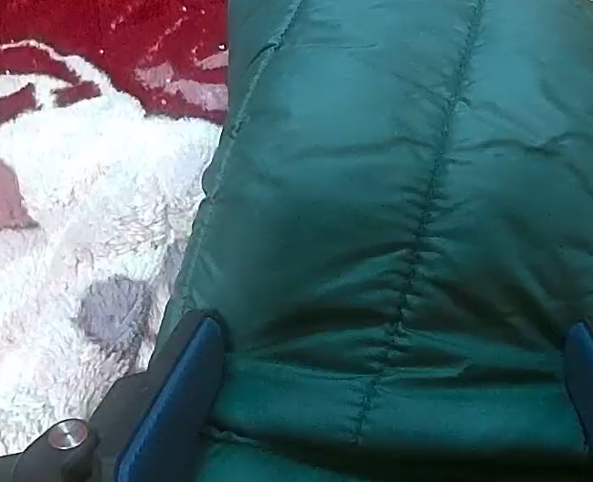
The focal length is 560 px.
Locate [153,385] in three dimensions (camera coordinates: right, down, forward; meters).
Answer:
(-0.024, 0.024, 0.091)

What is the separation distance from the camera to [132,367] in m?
0.141

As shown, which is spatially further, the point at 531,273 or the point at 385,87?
the point at 385,87

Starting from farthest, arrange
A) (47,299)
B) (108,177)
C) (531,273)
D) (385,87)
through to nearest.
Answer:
(108,177) > (47,299) > (385,87) > (531,273)

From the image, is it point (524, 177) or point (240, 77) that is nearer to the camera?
point (524, 177)

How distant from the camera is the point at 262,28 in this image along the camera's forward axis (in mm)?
159

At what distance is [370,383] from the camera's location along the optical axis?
4.10 inches

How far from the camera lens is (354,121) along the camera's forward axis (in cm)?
12.7

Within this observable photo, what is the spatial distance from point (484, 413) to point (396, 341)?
2.2 cm

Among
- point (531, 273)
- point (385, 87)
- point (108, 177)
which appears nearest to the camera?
point (531, 273)

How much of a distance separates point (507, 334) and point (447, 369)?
14mm

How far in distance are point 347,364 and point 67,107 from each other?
0.171 metres

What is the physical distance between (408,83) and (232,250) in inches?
2.28

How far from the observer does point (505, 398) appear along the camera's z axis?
0.100m

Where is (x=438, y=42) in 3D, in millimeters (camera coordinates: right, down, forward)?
(37, -52, 139)

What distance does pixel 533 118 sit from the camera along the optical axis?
0.403 feet

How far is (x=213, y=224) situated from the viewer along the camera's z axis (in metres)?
0.125

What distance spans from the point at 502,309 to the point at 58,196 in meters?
0.148

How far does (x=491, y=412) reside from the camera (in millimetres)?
99

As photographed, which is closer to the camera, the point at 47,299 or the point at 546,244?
the point at 546,244

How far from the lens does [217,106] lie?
0.674ft

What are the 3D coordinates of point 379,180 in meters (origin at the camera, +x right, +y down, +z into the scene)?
(0.018, -0.013, 0.118)

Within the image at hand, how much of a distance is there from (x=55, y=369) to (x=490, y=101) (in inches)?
5.08
